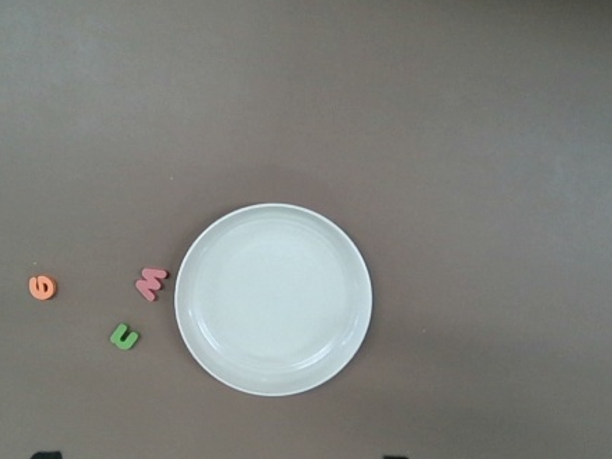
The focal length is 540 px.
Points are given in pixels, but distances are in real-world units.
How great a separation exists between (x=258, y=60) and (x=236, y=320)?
261 mm

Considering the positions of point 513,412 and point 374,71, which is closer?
point 374,71

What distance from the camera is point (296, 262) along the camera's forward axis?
1.817ft

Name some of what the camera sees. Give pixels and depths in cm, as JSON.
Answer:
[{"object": "beige plate", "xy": [273, 297], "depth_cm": 55.7}]

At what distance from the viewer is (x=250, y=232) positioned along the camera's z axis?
54.5cm

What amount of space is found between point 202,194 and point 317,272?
141 millimetres

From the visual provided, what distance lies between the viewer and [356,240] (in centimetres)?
56.1

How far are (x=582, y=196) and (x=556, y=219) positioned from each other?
0.110ft

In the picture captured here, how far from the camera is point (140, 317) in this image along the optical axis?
0.556m

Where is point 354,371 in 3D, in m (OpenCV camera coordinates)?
(0.052, 0.153, 0.574)

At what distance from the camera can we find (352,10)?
53.9 centimetres

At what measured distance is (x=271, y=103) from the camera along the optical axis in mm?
543

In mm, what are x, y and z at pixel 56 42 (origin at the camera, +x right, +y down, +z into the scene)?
(-246, -184, 524)

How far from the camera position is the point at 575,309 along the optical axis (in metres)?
0.581

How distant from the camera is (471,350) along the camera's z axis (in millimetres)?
579

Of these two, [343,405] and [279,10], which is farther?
[343,405]

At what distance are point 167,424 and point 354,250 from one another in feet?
0.916
